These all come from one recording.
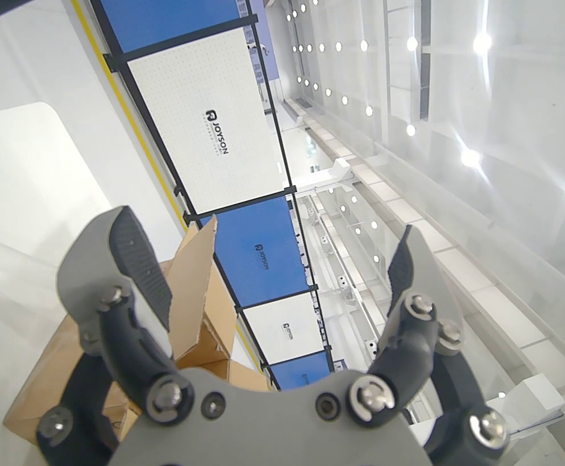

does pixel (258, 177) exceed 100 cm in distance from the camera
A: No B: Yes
B
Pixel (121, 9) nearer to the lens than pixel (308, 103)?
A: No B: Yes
B
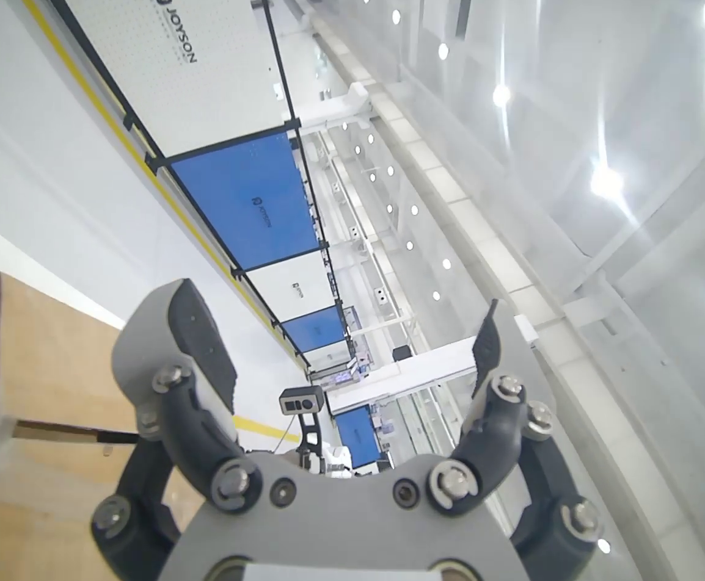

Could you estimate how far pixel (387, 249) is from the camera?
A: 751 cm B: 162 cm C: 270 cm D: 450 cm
A
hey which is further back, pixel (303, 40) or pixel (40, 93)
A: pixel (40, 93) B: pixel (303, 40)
B
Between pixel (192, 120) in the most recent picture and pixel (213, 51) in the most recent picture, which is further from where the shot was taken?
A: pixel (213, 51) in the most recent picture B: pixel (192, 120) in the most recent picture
B
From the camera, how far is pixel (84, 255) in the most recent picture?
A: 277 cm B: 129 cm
B
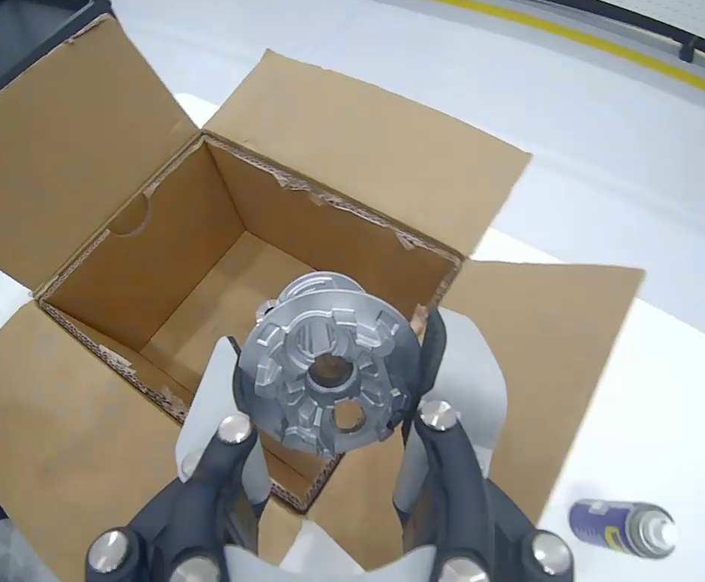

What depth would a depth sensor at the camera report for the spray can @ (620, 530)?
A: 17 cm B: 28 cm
B
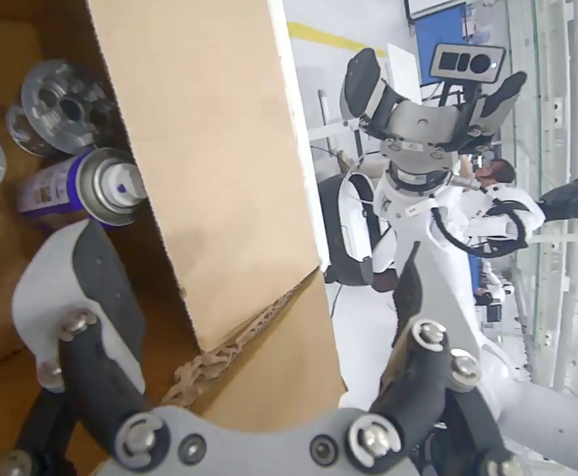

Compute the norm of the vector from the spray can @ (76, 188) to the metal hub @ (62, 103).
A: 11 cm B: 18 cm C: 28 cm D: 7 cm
D
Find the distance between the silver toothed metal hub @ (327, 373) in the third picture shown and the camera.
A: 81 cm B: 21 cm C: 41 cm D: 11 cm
D
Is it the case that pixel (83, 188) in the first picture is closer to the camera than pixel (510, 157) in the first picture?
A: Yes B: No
A
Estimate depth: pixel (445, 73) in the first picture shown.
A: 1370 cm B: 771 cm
B
